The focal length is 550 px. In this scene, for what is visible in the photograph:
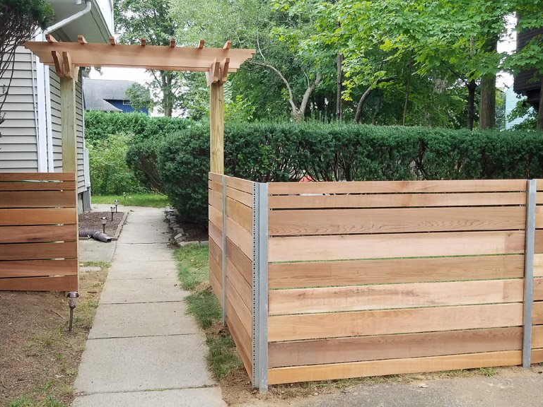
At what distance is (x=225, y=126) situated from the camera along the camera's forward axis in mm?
8936

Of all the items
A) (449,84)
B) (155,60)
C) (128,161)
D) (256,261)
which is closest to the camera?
(256,261)

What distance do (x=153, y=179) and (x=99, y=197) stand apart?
456 cm

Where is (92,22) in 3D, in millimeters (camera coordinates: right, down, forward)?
(-3044, -3080, 9313)

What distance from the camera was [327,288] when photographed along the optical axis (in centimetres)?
352

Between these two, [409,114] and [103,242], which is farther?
[409,114]

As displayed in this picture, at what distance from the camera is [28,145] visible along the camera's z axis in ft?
25.8

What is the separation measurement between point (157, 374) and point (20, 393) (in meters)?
0.88

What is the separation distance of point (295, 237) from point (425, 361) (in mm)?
1278

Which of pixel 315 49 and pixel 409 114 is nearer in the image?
pixel 315 49

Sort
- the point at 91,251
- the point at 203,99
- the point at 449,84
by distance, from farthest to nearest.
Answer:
1. the point at 203,99
2. the point at 449,84
3. the point at 91,251

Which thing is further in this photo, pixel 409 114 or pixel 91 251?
pixel 409 114

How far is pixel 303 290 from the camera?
348 cm

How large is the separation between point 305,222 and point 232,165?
548 centimetres

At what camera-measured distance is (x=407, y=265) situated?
366 cm

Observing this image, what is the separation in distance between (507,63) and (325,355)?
9.96 m

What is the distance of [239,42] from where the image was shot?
75.9 feet

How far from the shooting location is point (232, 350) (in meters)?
4.33

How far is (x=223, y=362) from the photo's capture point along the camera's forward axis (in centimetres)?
405

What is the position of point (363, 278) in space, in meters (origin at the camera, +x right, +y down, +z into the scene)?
(0.60, 0.49, 3.59)

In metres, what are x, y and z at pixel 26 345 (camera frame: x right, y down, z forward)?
(-1.91, 1.10, 4.26)

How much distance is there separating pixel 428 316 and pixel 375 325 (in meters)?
0.38

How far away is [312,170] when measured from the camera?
9205mm
